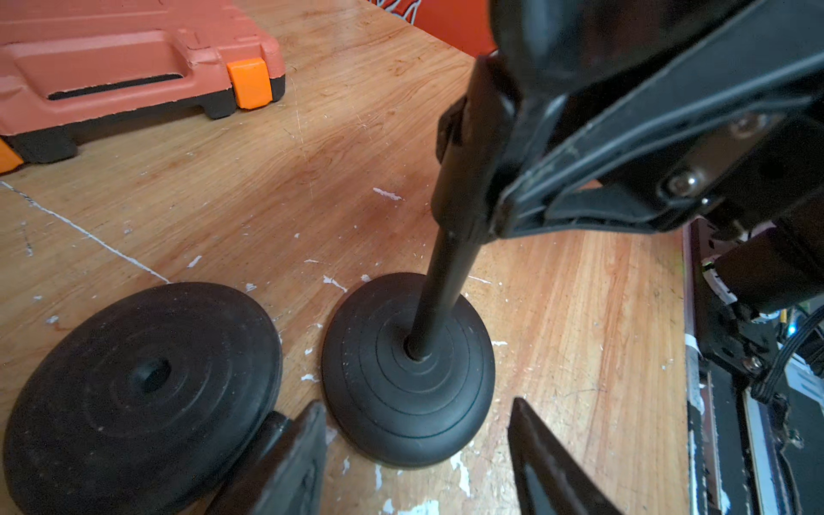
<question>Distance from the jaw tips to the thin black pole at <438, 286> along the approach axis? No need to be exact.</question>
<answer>4 cm</answer>
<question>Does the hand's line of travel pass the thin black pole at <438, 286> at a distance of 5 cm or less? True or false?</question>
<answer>True</answer>
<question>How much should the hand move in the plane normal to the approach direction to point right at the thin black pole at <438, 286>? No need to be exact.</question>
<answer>1 cm to the right; 2 cm up</answer>
